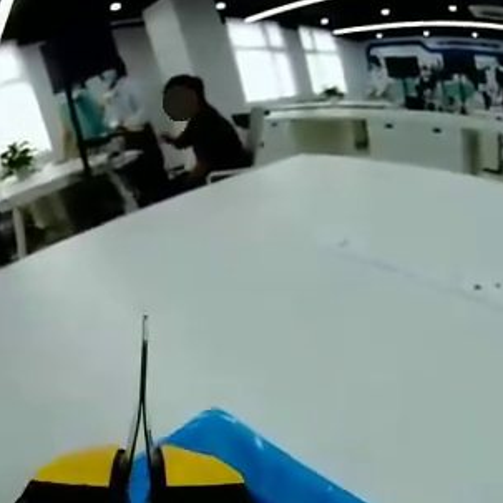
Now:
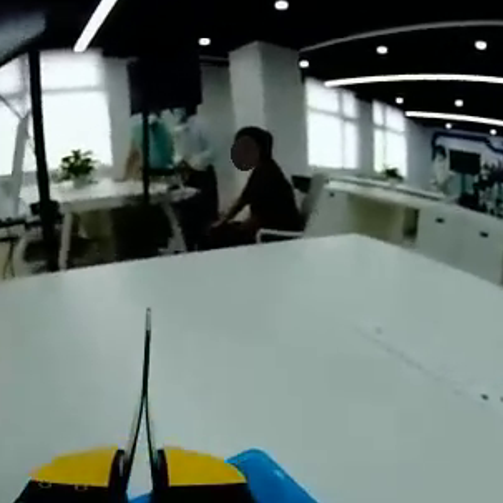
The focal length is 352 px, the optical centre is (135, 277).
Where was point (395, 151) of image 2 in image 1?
[331, 71]
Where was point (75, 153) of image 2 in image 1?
[11, 147]
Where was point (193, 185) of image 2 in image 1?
[133, 147]
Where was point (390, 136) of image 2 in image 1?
[323, 57]
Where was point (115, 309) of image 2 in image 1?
[66, 289]
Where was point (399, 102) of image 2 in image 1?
[324, 22]
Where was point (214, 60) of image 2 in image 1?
[128, 23]
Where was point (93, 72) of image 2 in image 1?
[13, 64]
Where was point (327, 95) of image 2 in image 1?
[251, 31]
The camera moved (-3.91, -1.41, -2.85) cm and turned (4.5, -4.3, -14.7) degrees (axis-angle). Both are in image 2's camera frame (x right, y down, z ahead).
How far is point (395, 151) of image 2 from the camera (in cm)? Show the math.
Match in image 1: (331, 71)
Lens distortion: too large to triangulate
Depth: about 499.6 cm
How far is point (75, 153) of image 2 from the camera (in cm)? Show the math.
Match in image 1: (11, 147)
Lens distortion: too large to triangulate
Depth: about 309.3 cm
